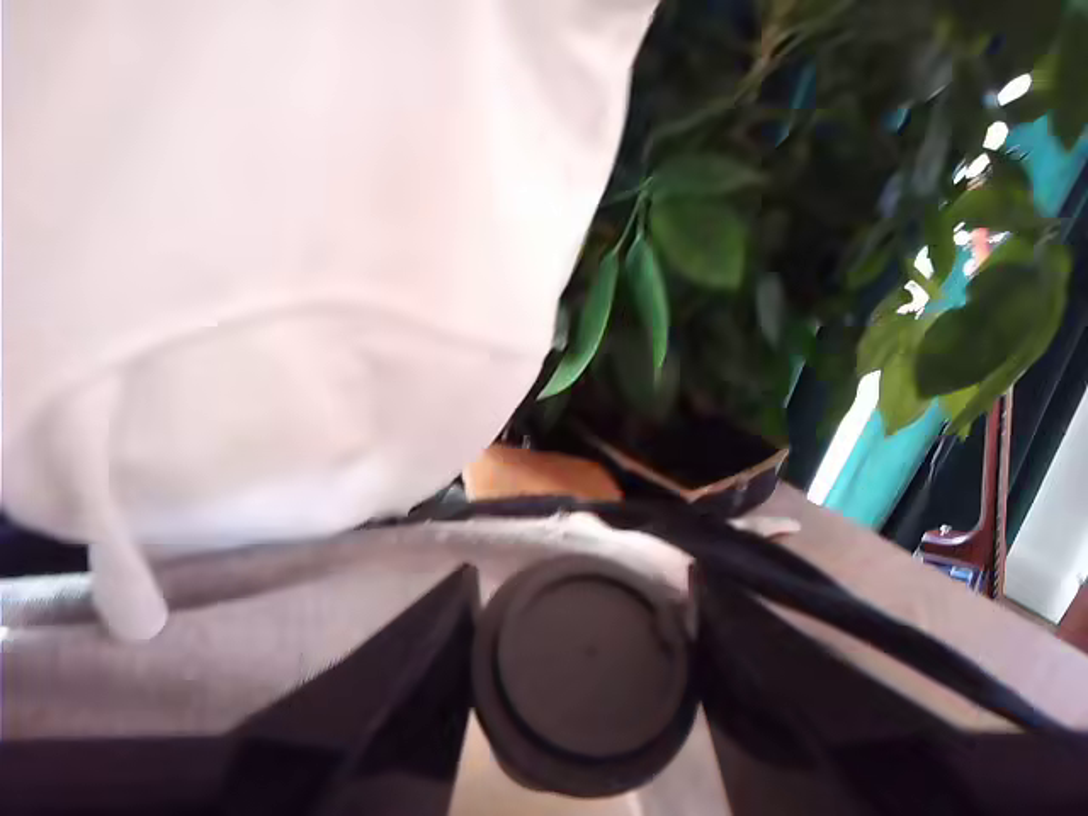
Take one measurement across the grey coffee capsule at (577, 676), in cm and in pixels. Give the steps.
True size: about 3.2 cm
Edge pixels: (472, 687), (692, 666)
Size in the image = sqrt((692 - 472)^2 + (687 - 666)^2) = 221 px
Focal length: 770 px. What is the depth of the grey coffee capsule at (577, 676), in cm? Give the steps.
Depth = focal length * true size / size in the image = 770 * 3.2 / 221 = 11.1 cm
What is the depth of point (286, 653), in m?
0.28
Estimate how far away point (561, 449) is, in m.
0.48
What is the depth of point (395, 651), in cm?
9.9
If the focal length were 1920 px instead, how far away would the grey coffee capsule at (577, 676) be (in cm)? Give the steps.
Depth = focal length * true size / size in the image = 1920 * 3.2 / 221 = 27.8 cm
